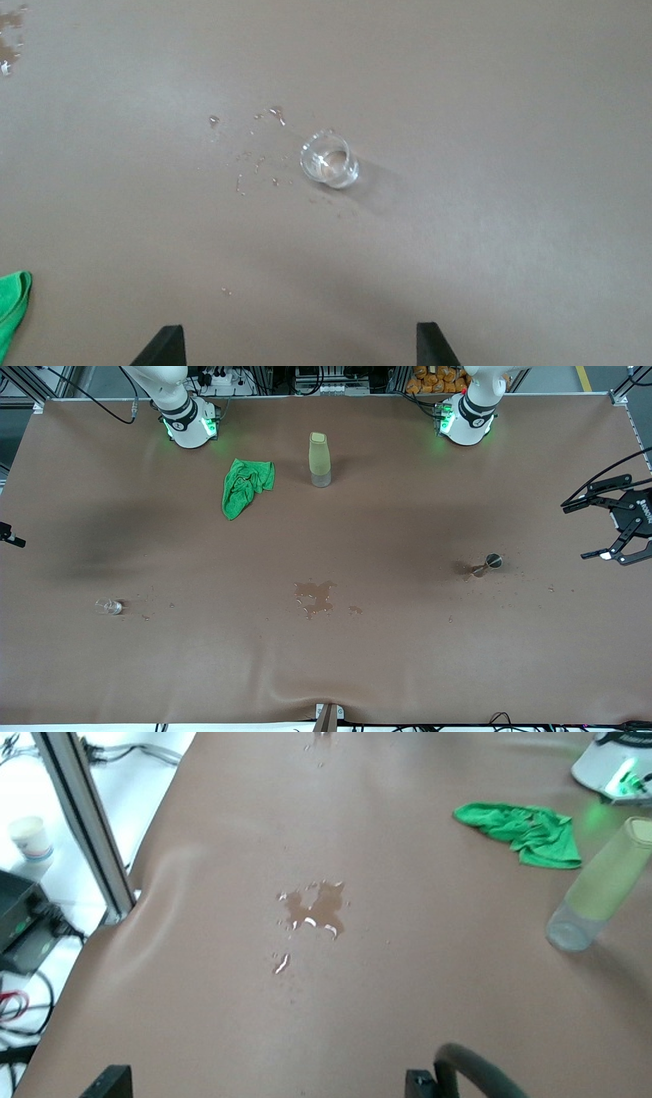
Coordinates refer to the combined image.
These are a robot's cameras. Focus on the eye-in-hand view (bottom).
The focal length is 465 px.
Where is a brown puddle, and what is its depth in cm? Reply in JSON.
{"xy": [328, 905], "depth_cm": 83.4}
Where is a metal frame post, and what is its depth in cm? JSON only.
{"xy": [62, 768], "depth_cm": 57.8}
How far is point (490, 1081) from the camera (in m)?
0.106
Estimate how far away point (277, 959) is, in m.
0.757
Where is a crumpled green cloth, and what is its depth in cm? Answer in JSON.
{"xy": [521, 827], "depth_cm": 93.4}
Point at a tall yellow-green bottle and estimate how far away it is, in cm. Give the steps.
Pixel: (600, 881)
Endpoints: (560, 948), (646, 819)
Span in pixels = sqrt((646 - 560)**2 + (948 - 819)**2) = 155 px
True span ~ 23.7 cm
Distance from the camera = focal length * true span / span in pixels = 465 * 23.7 / 155 = 71.1 cm
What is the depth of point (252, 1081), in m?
0.626
